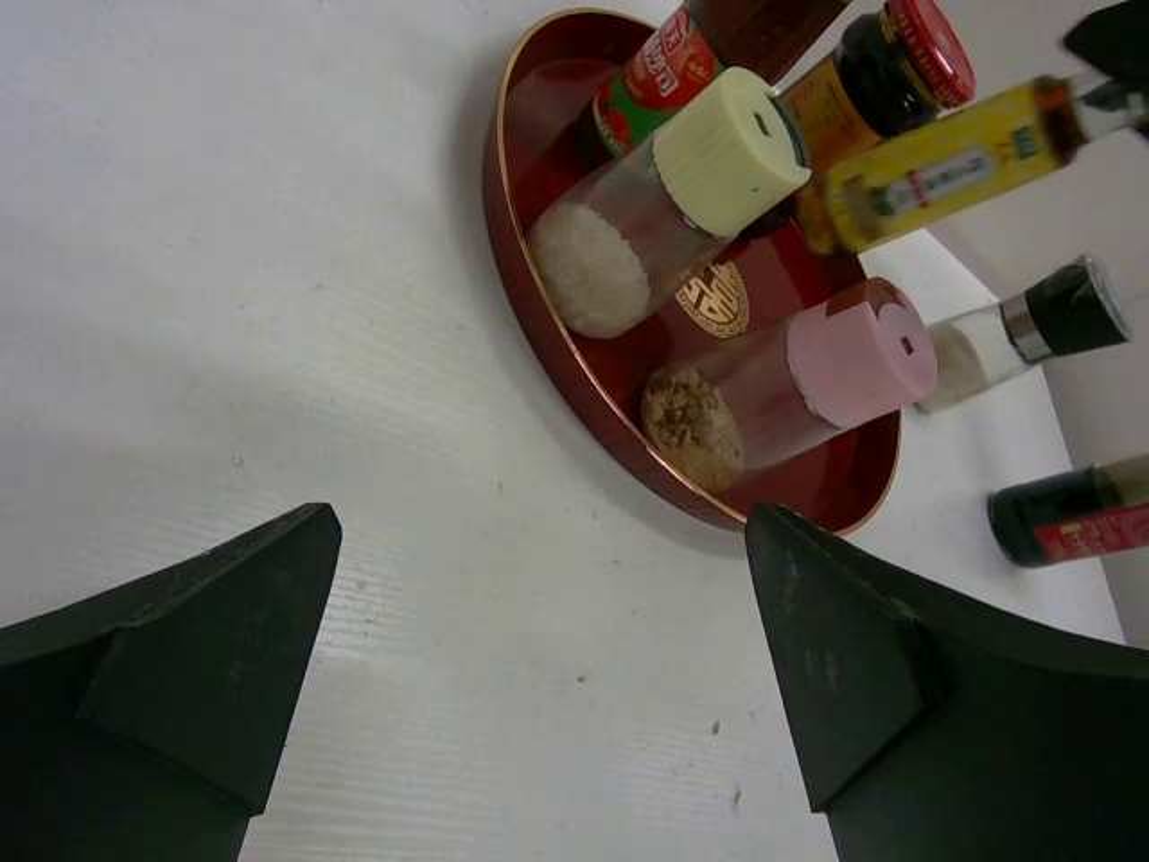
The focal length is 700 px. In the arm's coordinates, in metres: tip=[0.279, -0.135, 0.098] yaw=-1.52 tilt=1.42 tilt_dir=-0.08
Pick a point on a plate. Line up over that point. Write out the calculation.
Plate: pixel (763, 279)
Going straight down, the gripper lands at: (362, 603)
Gap right in the image: about 0.222 m
Gap up in the image: about 0.233 m
Image right, in the arm's axes = (cos(yaw), sin(yaw)) = (cos(-1.52), sin(-1.52)) = (0.051, -0.999)
Image up, in the arm's axes = (-sin(yaw), cos(yaw)) = (0.999, 0.051)
Move = gap right * image right + gap up * image up = 0.222 * (0.051, -0.999) + 0.233 * (0.999, 0.051) = (0.244, -0.210) m
New position = tip + move = (0.279, -0.135) + (0.244, -0.210) = (0.523, -0.345) m
Distance to move = sqrt(0.244^2 + (-0.210)^2) = 0.322 m
Already lined up (within 0.02 m)? 0.322 >= 0.02, so no
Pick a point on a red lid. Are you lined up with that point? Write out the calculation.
Red lid: pixel (930, 43)
Going straight down, the gripper lands at: (362, 603)
Gap right in the image: about 0.170 m
Gap up in the image: about 0.253 m
Image right, in the arm's axes = (cos(yaw), sin(yaw)) = (cos(-1.52), sin(-1.52)) = (0.051, -0.999)
Image up, in the arm's axes = (-sin(yaw), cos(yaw)) = (0.999, 0.051)
Move = gap right * image right + gap up * image up = 0.170 * (0.051, -0.999) + 0.253 * (0.999, 0.051) = (0.261, -0.157) m
New position = tip + move = (0.279, -0.135) + (0.261, -0.157) = (0.540, -0.292) m
Distance to move = sqrt(0.261^2 + (-0.157)^2) = 0.305 m
Lined up (within 0.02 m)? 0.305 >= 0.02, so no
